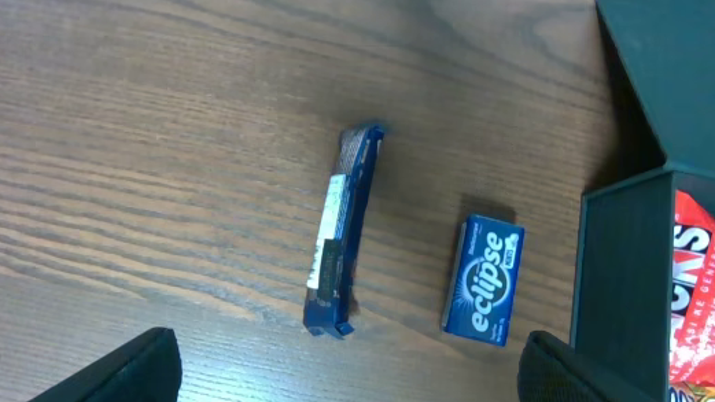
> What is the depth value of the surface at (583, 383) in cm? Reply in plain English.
Measured from the camera, the surface at (583, 383) is 7.2 centimeters away.
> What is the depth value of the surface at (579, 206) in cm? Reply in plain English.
Measured from the camera, the surface at (579, 206) is 32.3 centimeters away.
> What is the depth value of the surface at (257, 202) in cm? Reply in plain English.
Measured from the camera, the surface at (257, 202) is 30.1 centimeters away.
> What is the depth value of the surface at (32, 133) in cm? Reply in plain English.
Measured from the camera, the surface at (32, 133) is 29.5 centimeters away.
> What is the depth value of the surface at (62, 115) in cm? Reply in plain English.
Measured from the camera, the surface at (62, 115) is 29.9 centimeters away.
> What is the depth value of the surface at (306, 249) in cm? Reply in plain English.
Measured from the camera, the surface at (306, 249) is 29.8 centimeters away.
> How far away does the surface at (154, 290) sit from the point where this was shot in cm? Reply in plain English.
The surface at (154, 290) lies at roughly 28.4 centimeters from the camera.
